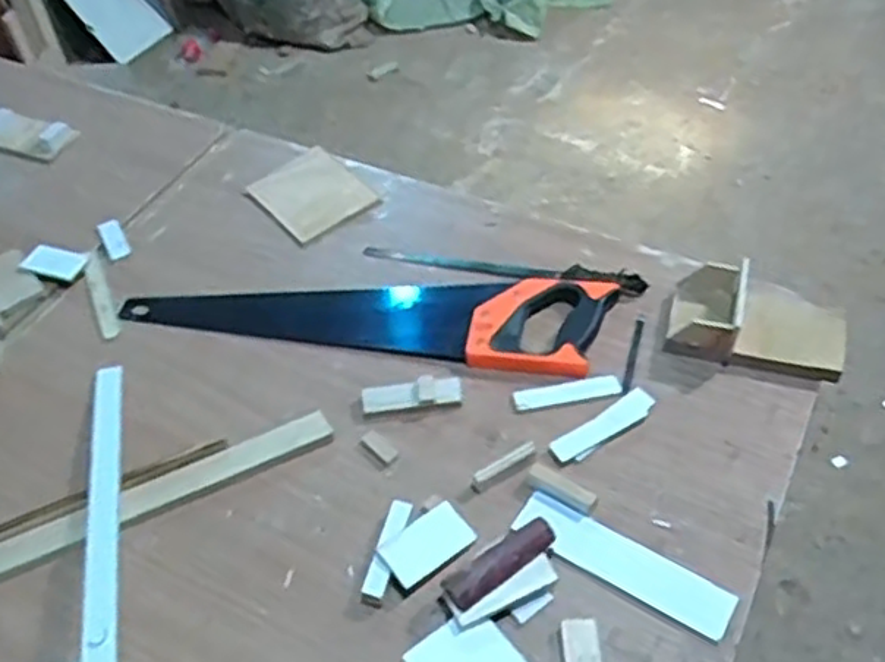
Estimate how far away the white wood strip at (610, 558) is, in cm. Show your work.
Edges: (522, 506), (730, 620)
Actual span: about 19.7 cm
Apparent span = sqrt((730 - 522)^2 + (620 - 506)^2) = 237 px
Focal length: about 860 px
Distance = focal length * actual span / apparent span = 860 * 19.7 / 237 = 71.5 cm
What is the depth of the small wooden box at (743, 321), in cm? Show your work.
Edges: (670, 299), (846, 331)
Actual span: about 17.7 cm
Apparent span = sqrt((846 - 670)^2 + (331 - 299)^2) = 179 px
Distance = focal length * actual span / apparent span = 860 * 17.7 / 179 = 85.0 cm
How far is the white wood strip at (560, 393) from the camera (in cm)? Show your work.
Edges: (513, 402), (621, 383)
Actual span: about 10.6 cm
Apparent span = sqrt((621 - 513)^2 + (402 - 383)^2) = 110 px
Distance = focal length * actual span / apparent span = 860 * 10.6 / 110 = 82.9 cm
